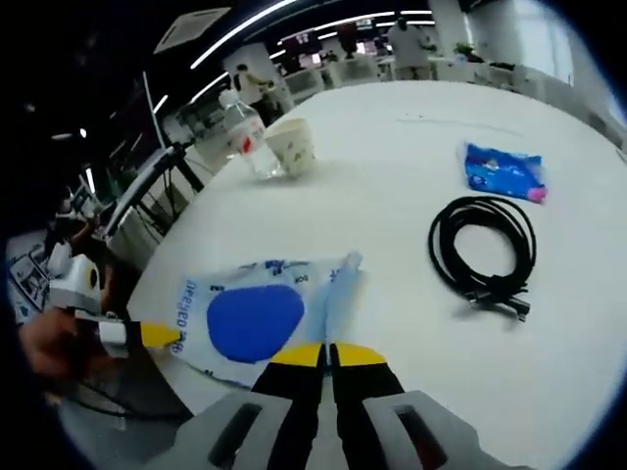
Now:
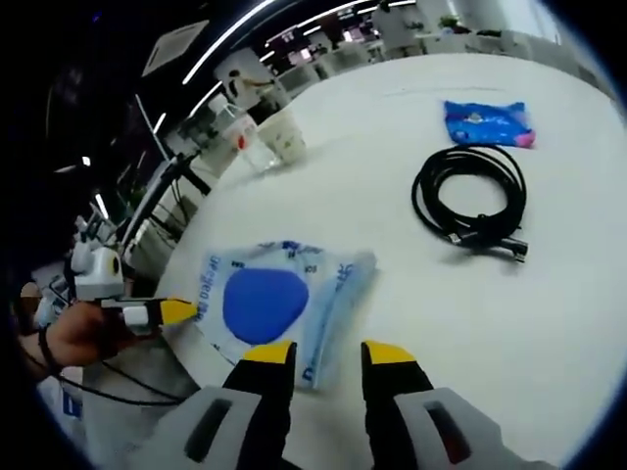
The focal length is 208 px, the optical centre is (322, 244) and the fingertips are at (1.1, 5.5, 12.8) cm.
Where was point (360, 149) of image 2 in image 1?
[374, 176]
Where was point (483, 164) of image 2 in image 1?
[498, 219]
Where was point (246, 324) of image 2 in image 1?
[236, 344]
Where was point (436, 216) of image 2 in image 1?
[451, 269]
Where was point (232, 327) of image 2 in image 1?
[221, 349]
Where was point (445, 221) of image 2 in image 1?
[460, 275]
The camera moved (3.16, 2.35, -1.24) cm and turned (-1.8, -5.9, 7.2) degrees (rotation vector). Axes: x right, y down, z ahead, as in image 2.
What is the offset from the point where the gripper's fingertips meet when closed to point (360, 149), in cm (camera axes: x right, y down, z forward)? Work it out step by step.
In image 1: (374, 176)
Lens distortion: small
Corrected for the turn = (374, 176) rotated by (1.8, 5.9, -7.2) degrees = (388, 159)
Disparity in x = 388 - 360 = 28 px
Pixels from centre = 388 - 322 = 66 px
Depth = (focal length * move right - pixels from centre * move ahead) / disparity = (208 * 3.16 - 66 * (-1.24)) / 28 = (657.28 - (-81.84)) / 28 = 739.12 / 28 = 26.4 cm
Right of the camera: about 5.2 cm
Down from the camera: about -13.2 cm
Offset = (right, down, depth) - fingertips = (5.2, -13.2, 26.4) - (1.1, 5.5, 12.8) = (4.1, -18.7, 13.6) cm
Between the fingers? no
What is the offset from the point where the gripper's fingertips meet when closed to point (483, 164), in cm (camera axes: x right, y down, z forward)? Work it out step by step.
In image 1: (498, 219)
Lens distortion: too large to triangulate
Depth by eye: about 14.6 cm
Right of the camera: about 15.6 cm
Down from the camera: about -7.7 cm
Offset = (right, down, depth) - fingertips = (15.6, -7.7, 14.6) - (1.1, 5.5, 12.8) = (14.5, -13.2, 1.8) cm
Between the fingers? no
